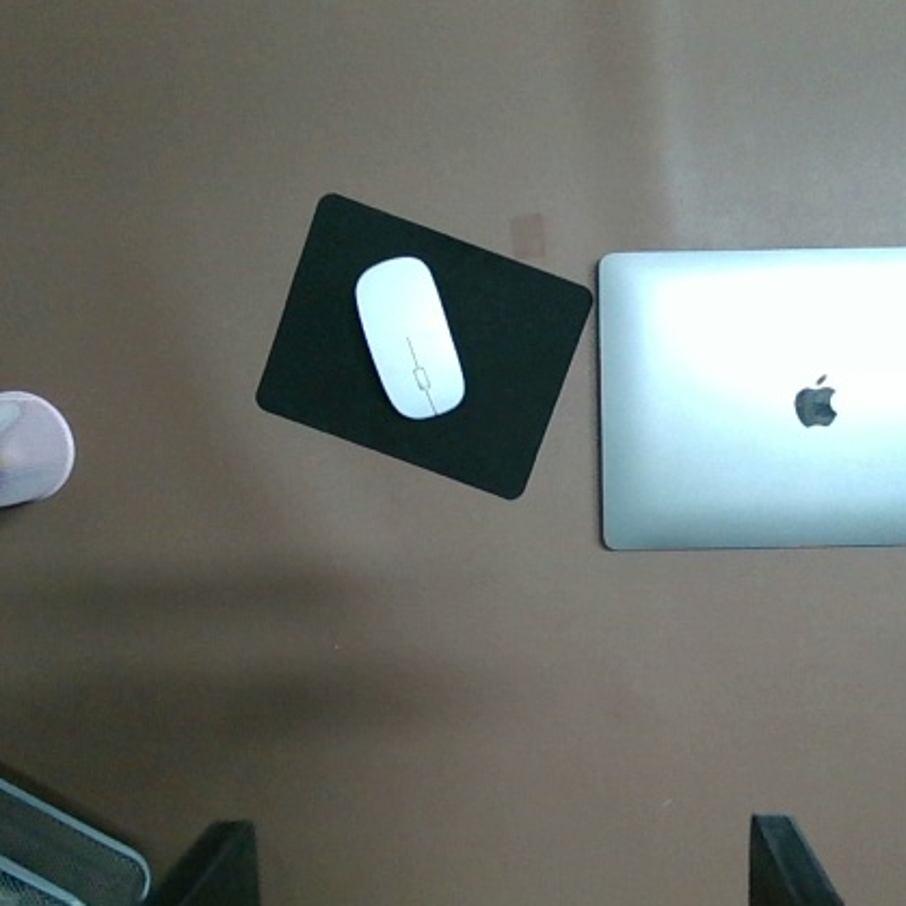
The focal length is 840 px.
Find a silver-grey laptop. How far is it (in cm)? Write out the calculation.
Pixel: (801, 396)
Edge pixels: (814, 251), (819, 543)
Apparent size = √((819 − 814)² + (543 − 251)²) = 292 px
True size ≈ 20.7 cm
Distance from the camera = focal length × true size ÷ apparent size = 840 × 20.7 ÷ 292 = 59.5 cm
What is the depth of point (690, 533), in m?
0.61
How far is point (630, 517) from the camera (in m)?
0.61
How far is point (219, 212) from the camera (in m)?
0.59
